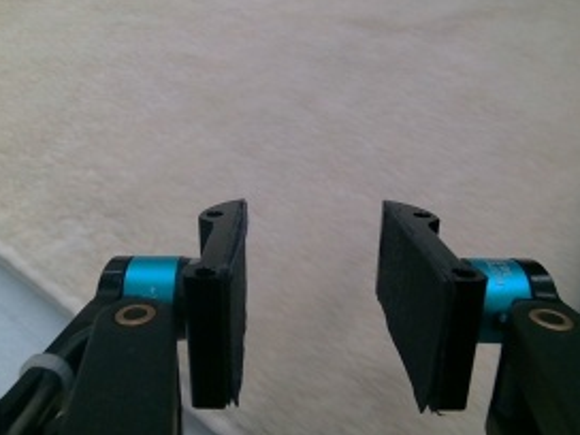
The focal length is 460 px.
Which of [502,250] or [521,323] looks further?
[502,250]

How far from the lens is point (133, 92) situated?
23.6 centimetres

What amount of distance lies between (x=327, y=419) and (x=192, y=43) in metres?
0.210

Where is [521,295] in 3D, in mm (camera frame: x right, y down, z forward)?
(38, 13, 77)

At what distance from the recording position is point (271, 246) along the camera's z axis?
0.591 ft

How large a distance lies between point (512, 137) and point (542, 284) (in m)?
0.153

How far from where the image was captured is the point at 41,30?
264mm

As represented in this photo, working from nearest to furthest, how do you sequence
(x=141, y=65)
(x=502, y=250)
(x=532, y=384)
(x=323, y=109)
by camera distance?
(x=532, y=384), (x=502, y=250), (x=323, y=109), (x=141, y=65)

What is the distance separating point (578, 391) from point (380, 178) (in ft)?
0.486

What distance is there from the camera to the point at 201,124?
0.726 feet

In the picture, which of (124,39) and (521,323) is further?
(124,39)

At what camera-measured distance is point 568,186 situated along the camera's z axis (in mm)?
194

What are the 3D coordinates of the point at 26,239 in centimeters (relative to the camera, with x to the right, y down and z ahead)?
(-10.9, 0.9, 18.5)

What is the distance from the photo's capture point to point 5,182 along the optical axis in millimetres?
203

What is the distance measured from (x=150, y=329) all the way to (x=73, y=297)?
0.121m

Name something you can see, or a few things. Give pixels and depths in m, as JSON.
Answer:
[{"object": "mat", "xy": [86, 173], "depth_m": 0.205}]

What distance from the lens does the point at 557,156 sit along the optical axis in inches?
8.02

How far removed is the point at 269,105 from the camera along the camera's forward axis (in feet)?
0.747
